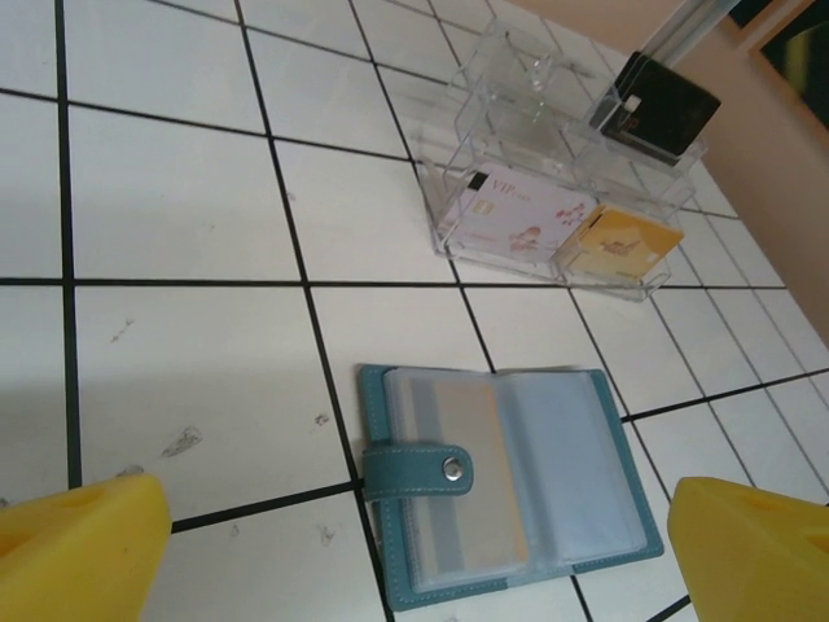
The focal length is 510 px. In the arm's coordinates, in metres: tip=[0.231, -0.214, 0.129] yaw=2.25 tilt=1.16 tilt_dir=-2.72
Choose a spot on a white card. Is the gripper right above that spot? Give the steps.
White card: at (518, 214)
Going straight down, the gripper lands at: (245, 585)
Gap right in the image ≈ 0.121 m
Gap up in the image ≈ 0.215 m
Image right, in the arm's axes = (cos(yaw), sin(yaw)) = (cos(2.25), sin(2.25)) = (-0.628, 0.778)
Image up, in the arm's axes = (-sin(yaw), cos(yaw)) = (-0.778, -0.628)
Move = gap right × image right + gap up × image up = 0.121 × (-0.628, 0.778) + 0.215 × (-0.778, -0.628) = (-0.243, -0.041) m
Goal = tip + move = (0.231, -0.214) + (-0.243, -0.041) = (-0.012, -0.255) m
Length of the move = √((-0.243)² + (-0.041)²) = 0.246 m
Lined up (within 0.02 m)? 0.246 ≥ 0.02, so no
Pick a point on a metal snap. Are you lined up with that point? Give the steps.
Metal snap: at (452, 469)
Going straight down, the gripper lands at: (245, 585)
Gap right in the image ≈ 0.076 m
Gap up in the image ≈ 0.049 m
Image right, in the arm's axes = (cos(yaw), sin(yaw)) = (cos(2.25), sin(2.25)) = (-0.628, 0.778)
Image up, in the arm's axes = (-sin(yaw), cos(yaw)) = (-0.778, -0.628)
Move = gap right × image right + gap up × image up = 0.076 × (-0.628, 0.778) + 0.049 × (-0.778, -0.628) = (-0.086, 0.028) m
Goal = tip + move = (0.231, -0.214) + (-0.086, 0.028) = (0.145, -0.186) m
Length of the move = √((-0.086)² + 0.028²) = 0.090 m
Lined up (within 0.02 m)? 0.090 ≥ 0.02, so no
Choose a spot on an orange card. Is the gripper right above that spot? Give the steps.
Orange card: at (619, 244)
Going straight down, the gripper lands at: (245, 585)
Gap right in the image ≈ 0.210 m
Gap up in the image ≈ 0.229 m
Image right, in the arm's axes = (cos(yaw), sin(yaw)) = (cos(2.25), sin(2.25)) = (-0.628, 0.778)
Image up, in the arm's axes = (-sin(yaw), cos(yaw)) = (-0.778, -0.628)
Move = gap right × image right + gap up × image up = 0.210 × (-0.628, 0.778) + 0.229 × (-0.778, -0.628) = (-0.310, 0.020) m
Goal = tip + move = (0.231, -0.214) + (-0.310, 0.020) = (-0.079, -0.194) m
Length of the move = √((-0.310)² + 0.020²) = 0.311 m
Lined up (within 0.02 m)? 0.311 ≥ 0.02, so no
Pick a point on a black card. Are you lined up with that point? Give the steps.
Black card: at (661, 106)
Going straight down, the gripper lands at: (245, 585)
Gap right in the image ≈ 0.201 m
Gap up in the image ≈ 0.299 m
Image right, in the arm's axes = (cos(yaw), sin(yaw)) = (cos(2.25), sin(2.25)) = (-0.628, 0.778)
Image up, in the arm's axes = (-sin(yaw), cos(yaw)) = (-0.778, -0.628)
Move = gap right × image right + gap up × image up = 0.201 × (-0.628, 0.778) + 0.299 × (-0.778, -0.628) = (-0.359, -0.031) m
Goal = tip + move = (0.231, -0.214) + (-0.359, -0.031) = (-0.128, -0.245) m
Length of the move = √((-0.359)² + (-0.031)²) = 0.360 m
Lined up (within 0.02 m)? 0.360 ≥ 0.02, so no
